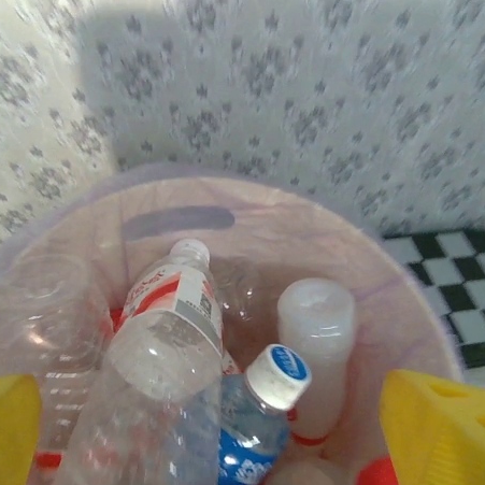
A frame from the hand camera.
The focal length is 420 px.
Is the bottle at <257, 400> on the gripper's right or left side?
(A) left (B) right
B
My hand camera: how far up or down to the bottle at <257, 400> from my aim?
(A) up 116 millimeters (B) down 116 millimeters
B
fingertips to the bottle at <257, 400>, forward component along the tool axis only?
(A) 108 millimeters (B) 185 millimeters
A
